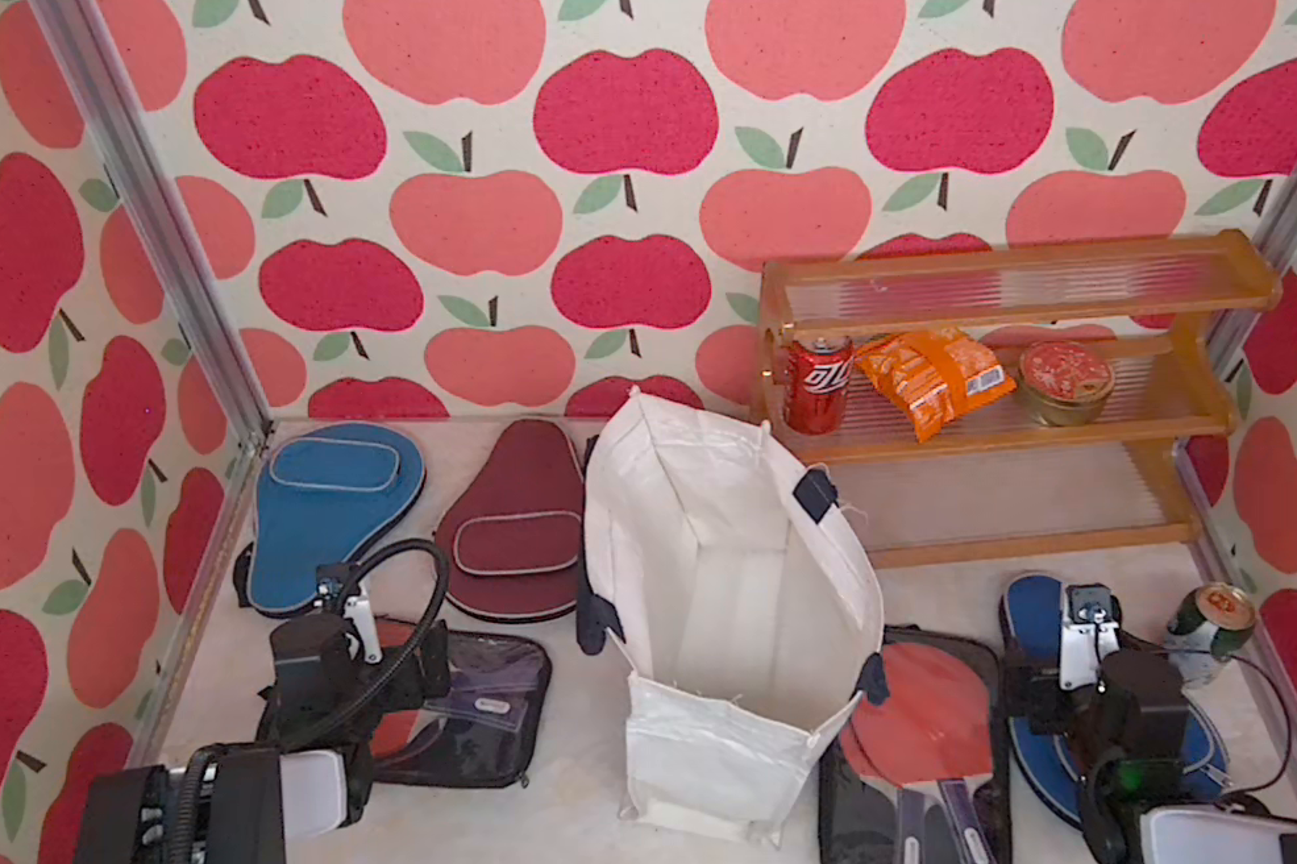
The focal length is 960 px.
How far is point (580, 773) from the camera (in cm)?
93.7
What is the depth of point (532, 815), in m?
0.918
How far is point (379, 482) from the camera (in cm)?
111.3
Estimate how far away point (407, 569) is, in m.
1.090
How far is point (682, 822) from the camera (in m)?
0.887
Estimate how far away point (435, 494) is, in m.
1.163
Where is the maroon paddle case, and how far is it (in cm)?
(514, 526), 106.7 cm
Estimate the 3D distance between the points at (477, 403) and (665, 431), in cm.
42.1
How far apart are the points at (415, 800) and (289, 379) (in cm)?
58.6
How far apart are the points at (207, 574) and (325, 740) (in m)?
0.497
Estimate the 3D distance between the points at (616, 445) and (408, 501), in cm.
32.8
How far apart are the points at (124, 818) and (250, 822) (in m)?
0.064
